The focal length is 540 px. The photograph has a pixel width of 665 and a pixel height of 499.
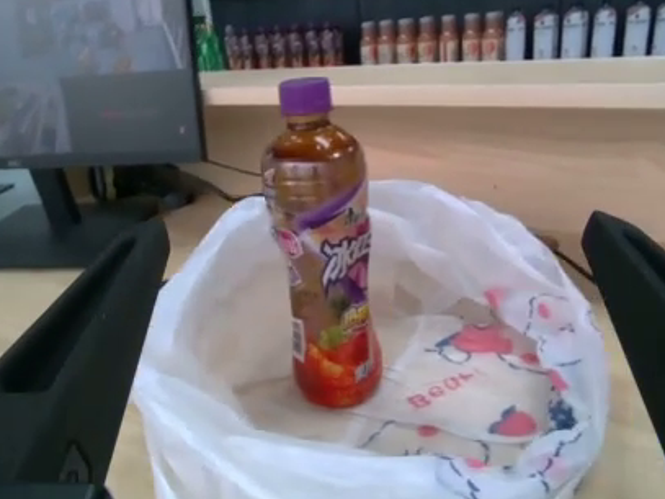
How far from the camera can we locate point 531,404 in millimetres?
364

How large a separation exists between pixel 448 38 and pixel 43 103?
1509mm

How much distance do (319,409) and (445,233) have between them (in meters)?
0.178

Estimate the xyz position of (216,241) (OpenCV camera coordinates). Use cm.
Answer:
(-8.0, -0.5, 37.0)

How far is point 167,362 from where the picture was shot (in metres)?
0.315

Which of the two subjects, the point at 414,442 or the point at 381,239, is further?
the point at 381,239

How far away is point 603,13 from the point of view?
1618 mm

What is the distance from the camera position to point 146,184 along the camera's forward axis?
2.702ft

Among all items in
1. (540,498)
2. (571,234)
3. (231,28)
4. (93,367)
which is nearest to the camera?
(93,367)

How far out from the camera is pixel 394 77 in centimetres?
54.6

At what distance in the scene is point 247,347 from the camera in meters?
0.417

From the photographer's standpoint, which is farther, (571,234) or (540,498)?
(571,234)

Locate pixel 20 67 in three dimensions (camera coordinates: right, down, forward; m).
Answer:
(-0.370, -0.215, 0.638)

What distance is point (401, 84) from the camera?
504 mm

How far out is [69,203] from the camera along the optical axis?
72.4cm

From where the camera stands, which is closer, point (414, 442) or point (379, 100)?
point (414, 442)

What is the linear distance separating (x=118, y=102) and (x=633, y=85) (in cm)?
53.0

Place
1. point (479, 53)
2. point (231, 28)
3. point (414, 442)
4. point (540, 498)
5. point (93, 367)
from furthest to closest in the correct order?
point (231, 28) > point (479, 53) > point (414, 442) > point (540, 498) > point (93, 367)

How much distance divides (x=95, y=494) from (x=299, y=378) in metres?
0.332

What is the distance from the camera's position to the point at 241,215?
392 mm

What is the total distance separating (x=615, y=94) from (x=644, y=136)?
0.417 feet

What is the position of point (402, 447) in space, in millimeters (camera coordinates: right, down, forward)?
(46, 129, 344)

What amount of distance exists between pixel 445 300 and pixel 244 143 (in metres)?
0.404
